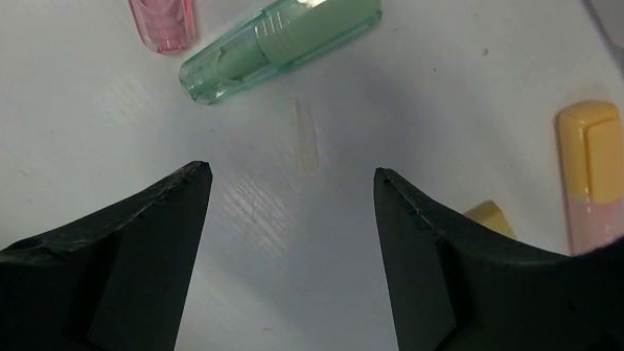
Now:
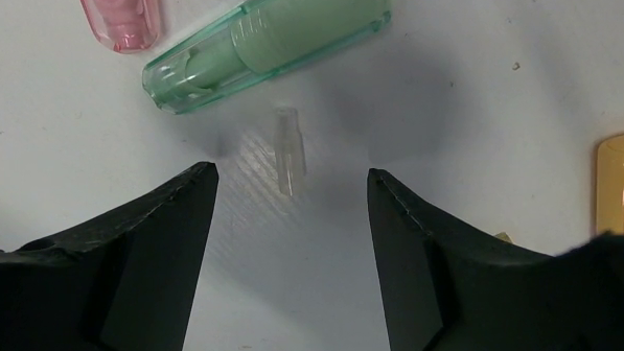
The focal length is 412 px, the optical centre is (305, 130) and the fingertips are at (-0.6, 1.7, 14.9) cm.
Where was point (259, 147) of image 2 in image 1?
[276, 132]
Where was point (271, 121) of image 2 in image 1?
[286, 108]
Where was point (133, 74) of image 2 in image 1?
[171, 72]
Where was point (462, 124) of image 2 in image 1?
[446, 105]
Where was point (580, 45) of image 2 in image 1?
[534, 33]
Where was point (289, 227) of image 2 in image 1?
[303, 205]
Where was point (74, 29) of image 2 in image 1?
[122, 37]
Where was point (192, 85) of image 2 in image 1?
[223, 77]
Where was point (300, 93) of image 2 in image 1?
[310, 82]
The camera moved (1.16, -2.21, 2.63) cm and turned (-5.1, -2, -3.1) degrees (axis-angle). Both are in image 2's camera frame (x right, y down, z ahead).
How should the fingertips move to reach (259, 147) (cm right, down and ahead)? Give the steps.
In image 1: (276, 132)
Lens distortion: small
Corrected for the turn = (276, 132) rotated by (5.1, 2, 3.1) degrees = (291, 94)
Parallax in y = 94 − 147 = -53 px
Pixels from centre = 94 − 130 = -36 px
Depth = (focal length × move down − pixels from centre × move ahead) / parallax = (412 × (-2.21) − (-36) × 2.63) / (-53) = (-910.52 − (-94.68)) / (-53) = -815.84 / (-53) = 15.4 cm
Right of the camera = (x − centre x) × depth / focal length = (259 − 305) × 15.4 / 412 = -1.7 cm
Down from the camera = (y − centre y) × depth / focal length = (147 − 130) × 15.4 / 412 = 0.6 cm
Offset = (right, down, depth) − fingertips = (-1.7, 0.6, 15.4) − (-0.6, 1.7, 14.9) = (-1.1, -1.1, 0.5) cm
Would closing now pinch that exact spot? maybe
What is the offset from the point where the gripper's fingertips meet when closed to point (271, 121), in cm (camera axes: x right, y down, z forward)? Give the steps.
In image 1: (286, 108)
Lens distortion: small
Corrected for the turn = (286, 108) rotated by (5.1, 2, 3.1) degrees = (303, 70)
Parallax in y = 70 − 121 = -51 px
Pixels from centre = 70 − 130 = -60 px
Depth = (focal length × move down − pixels from centre × move ahead) / parallax = (412 × (-2.21) − (-60) × 2.63) / (-51) = (-910.52 − (-157.8)) / (-51) = -752.72 / (-51) = 14.8 cm
Right of the camera = (x − centre x) × depth / focal length = (271 − 305) × 14.8 / 412 = -1.2 cm
Down from the camera = (y − centre y) × depth / focal length = (121 − 130) × 14.8 / 412 = -0.3 cm
Offset = (right, down, depth) − fingertips = (-1.2, -0.3, 14.8) − (-0.6, 1.7, 14.9) = (-0.6, -2.0, -0.1) cm
Would closing now pinch that exact spot? maybe
